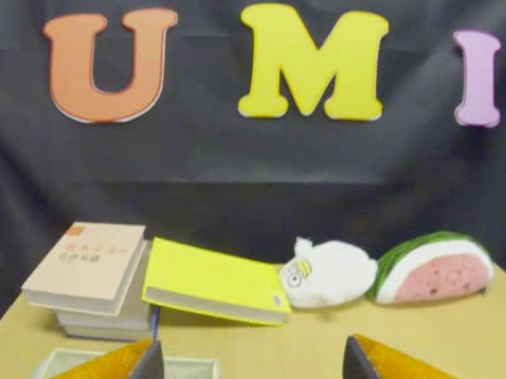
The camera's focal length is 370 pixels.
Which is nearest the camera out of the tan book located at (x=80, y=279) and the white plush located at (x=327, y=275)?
the tan book
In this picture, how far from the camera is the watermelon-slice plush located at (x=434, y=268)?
66.6 centimetres
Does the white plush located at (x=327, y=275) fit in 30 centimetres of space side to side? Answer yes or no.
yes
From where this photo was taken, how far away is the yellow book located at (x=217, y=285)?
59.4 centimetres
